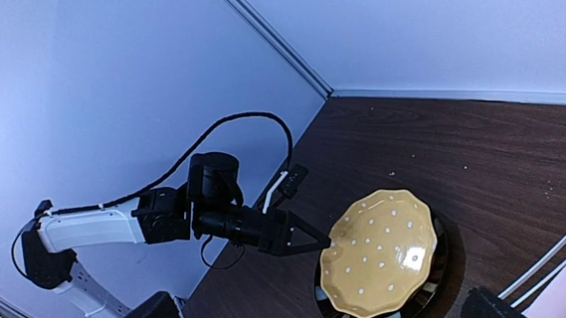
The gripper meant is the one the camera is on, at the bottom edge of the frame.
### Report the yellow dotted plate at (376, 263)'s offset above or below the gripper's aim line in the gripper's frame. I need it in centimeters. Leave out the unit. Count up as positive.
-26.0

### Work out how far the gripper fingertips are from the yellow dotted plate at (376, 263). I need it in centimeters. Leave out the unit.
38.8

